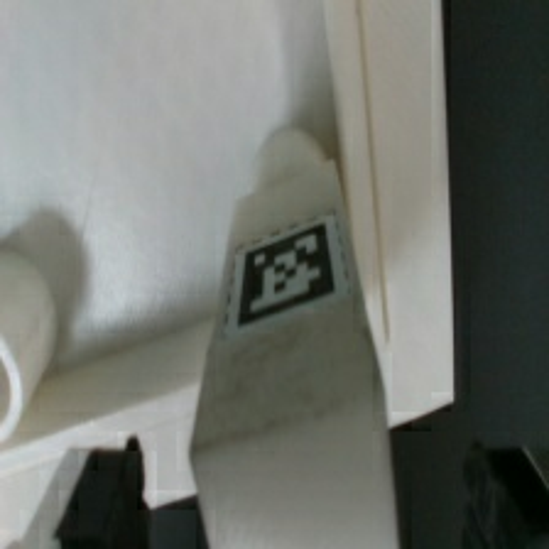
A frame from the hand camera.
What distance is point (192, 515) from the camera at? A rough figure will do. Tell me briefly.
Looks like 0.19 m.
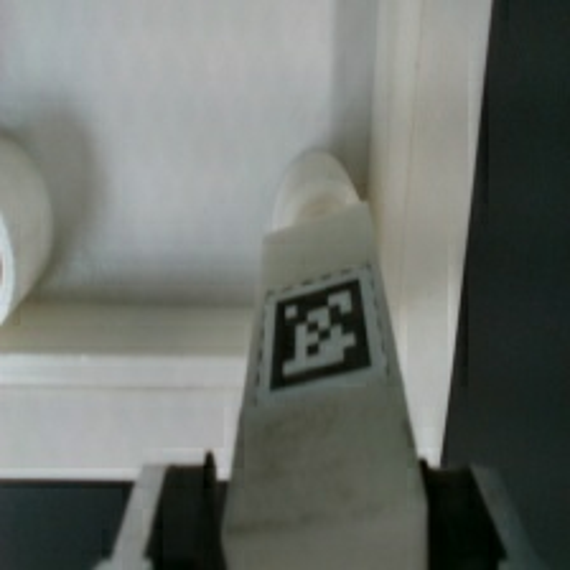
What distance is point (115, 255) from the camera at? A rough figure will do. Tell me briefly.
Looks like 0.15 m.
